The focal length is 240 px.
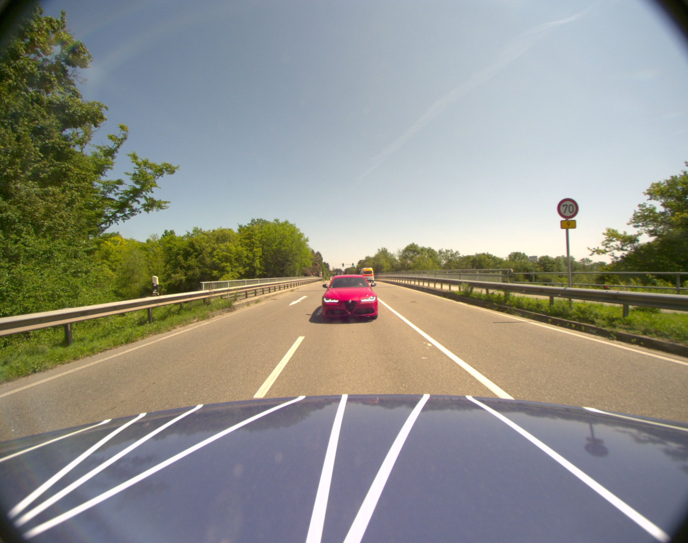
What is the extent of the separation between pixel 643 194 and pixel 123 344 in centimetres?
3233

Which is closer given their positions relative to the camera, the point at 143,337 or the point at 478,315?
the point at 143,337

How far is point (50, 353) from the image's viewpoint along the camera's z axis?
479 centimetres

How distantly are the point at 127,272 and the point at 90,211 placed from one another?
36.4m

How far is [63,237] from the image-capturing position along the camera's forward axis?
8.12m

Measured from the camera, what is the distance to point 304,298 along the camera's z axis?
16.1 metres

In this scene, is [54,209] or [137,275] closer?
[54,209]

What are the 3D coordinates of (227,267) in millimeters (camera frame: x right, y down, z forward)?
(-20470, -1076, 42025)

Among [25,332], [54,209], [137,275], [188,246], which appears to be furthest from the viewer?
[188,246]

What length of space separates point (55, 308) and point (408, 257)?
5935 cm

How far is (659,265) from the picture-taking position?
17153mm

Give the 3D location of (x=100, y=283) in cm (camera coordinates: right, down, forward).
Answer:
(-736, 27, 726)

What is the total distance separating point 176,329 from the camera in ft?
23.8

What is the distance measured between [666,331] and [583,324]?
4.19 ft

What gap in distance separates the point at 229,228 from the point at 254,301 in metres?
51.1

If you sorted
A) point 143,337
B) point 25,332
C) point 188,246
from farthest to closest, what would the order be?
1. point 188,246
2. point 143,337
3. point 25,332

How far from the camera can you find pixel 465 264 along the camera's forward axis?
222ft

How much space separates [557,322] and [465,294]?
518cm

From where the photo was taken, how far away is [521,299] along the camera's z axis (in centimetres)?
985

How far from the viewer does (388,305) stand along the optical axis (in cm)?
1181

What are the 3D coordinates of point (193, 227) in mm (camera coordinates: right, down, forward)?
(-43272, -13327, 68874)

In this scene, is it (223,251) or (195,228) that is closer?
(223,251)

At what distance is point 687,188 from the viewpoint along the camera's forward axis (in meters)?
17.0
